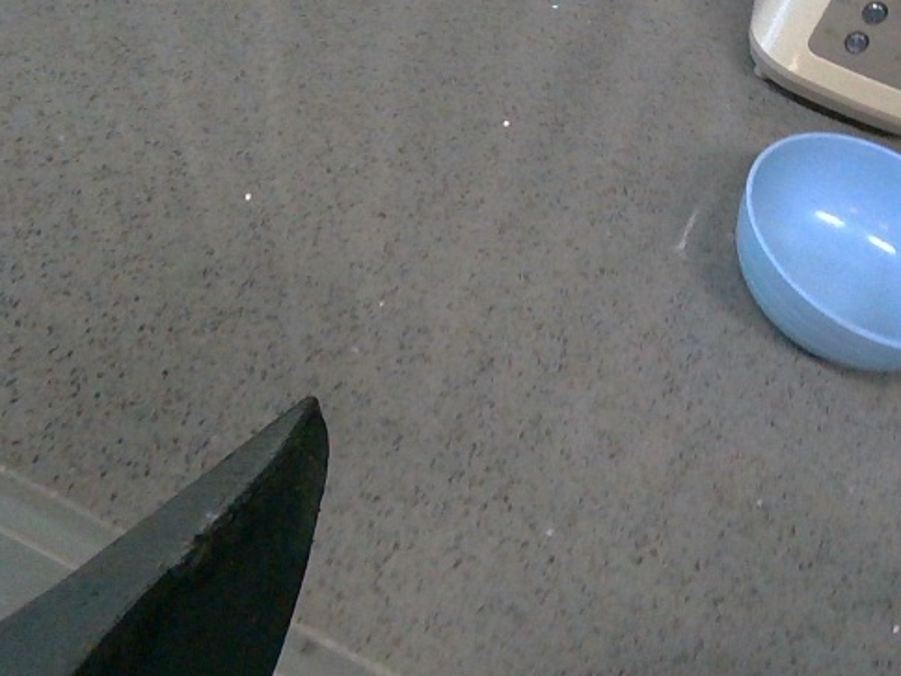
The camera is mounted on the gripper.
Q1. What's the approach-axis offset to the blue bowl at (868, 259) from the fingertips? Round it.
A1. about 11 in

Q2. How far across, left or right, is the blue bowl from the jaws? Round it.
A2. right by 6 in

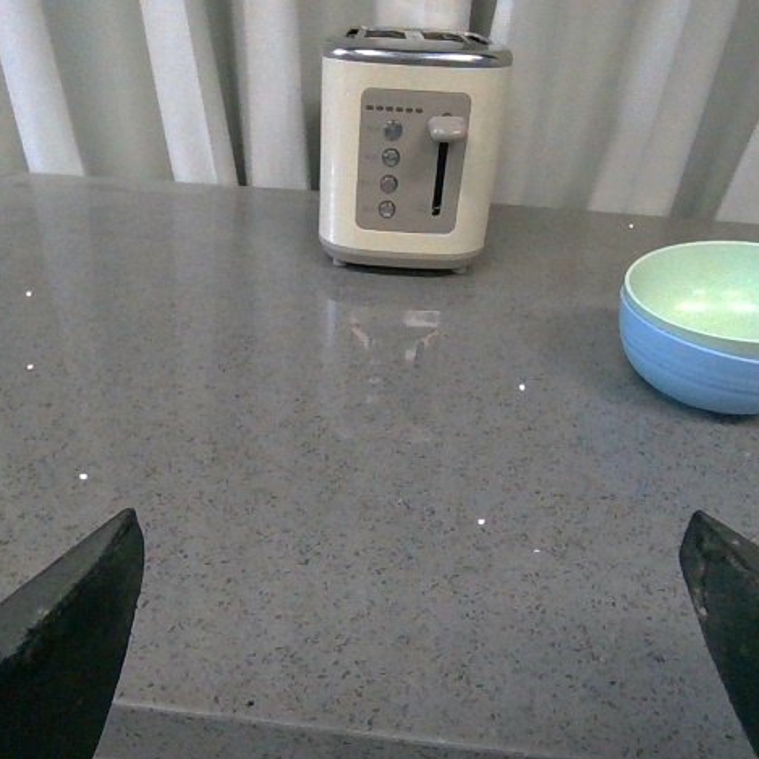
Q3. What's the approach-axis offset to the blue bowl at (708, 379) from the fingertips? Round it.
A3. about 10 in

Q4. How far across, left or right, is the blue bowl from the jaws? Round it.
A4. right by 8 in

